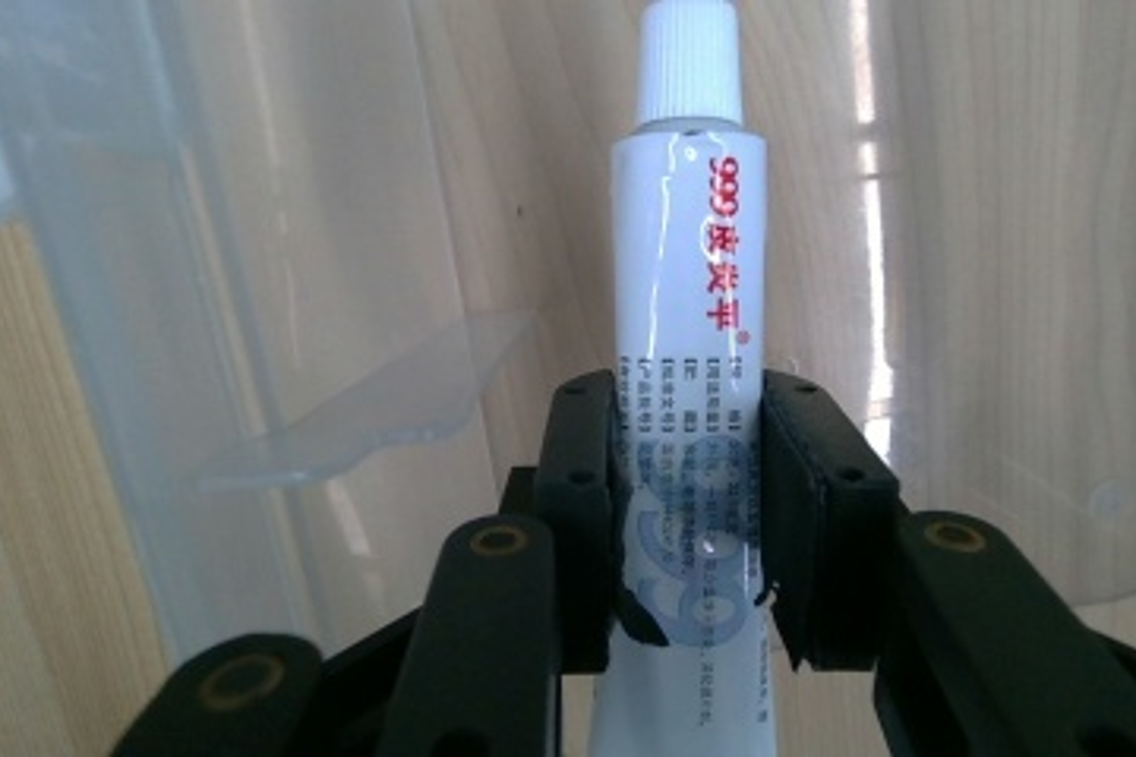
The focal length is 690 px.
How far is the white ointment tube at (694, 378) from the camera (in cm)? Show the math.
Real span ≈ 2.0 cm
Edge pixels: (616, 378), (762, 378)
Apparent span = 762 − 616 = 146 px
Depth = focal length × real span / apparent span = 690 × 2.0 / 146 = 9.5 cm
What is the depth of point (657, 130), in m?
0.091
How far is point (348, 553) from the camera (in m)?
0.161
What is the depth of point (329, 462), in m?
0.156
